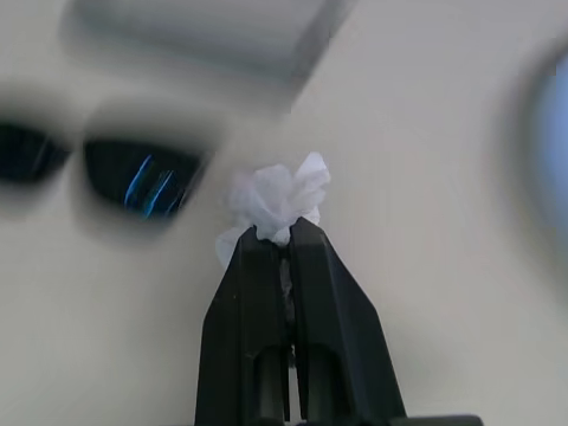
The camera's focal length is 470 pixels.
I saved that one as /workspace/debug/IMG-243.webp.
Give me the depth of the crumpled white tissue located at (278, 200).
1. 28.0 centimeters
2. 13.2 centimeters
2. 13.2 centimeters

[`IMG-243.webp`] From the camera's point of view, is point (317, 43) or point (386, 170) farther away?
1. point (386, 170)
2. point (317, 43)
2. point (317, 43)

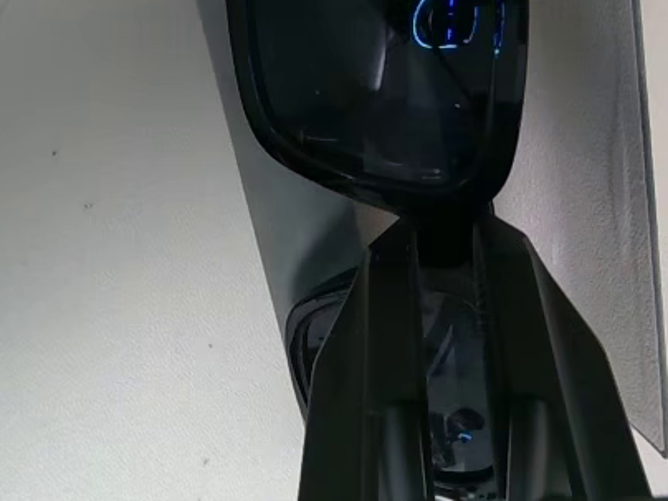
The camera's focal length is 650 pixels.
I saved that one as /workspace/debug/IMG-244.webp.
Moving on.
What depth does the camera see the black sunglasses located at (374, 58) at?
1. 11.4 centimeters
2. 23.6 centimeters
1. 11.4 centimeters

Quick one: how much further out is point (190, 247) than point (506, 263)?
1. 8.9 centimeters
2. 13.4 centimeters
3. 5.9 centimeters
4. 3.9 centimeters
3. 5.9 centimeters

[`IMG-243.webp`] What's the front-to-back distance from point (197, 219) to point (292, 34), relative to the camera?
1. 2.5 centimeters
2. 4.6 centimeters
2. 4.6 centimeters

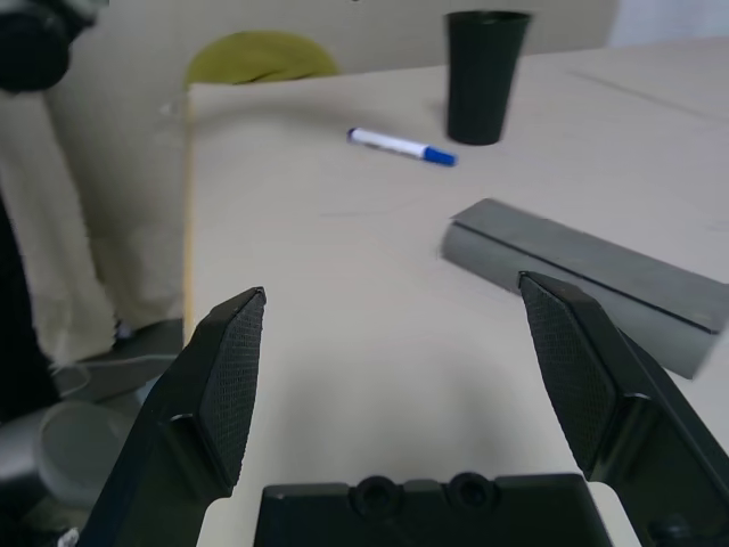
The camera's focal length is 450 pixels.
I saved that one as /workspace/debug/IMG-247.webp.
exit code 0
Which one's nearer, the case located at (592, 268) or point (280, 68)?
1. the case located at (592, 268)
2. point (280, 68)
1. the case located at (592, 268)

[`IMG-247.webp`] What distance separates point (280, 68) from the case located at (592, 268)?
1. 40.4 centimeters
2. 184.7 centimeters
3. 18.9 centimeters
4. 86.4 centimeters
4. 86.4 centimeters

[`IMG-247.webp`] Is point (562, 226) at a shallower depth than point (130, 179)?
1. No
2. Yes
2. Yes

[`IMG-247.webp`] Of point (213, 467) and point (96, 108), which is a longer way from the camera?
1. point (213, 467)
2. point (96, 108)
2. point (96, 108)

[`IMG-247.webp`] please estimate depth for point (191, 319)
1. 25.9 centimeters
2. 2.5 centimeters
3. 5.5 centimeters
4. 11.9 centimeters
1. 25.9 centimeters

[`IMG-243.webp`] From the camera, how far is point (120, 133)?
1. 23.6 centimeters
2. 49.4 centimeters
1. 23.6 centimeters

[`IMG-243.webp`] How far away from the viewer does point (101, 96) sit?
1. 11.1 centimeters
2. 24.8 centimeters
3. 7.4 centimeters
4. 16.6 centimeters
2. 24.8 centimeters

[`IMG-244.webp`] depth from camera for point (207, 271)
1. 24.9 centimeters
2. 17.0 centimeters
2. 17.0 centimeters

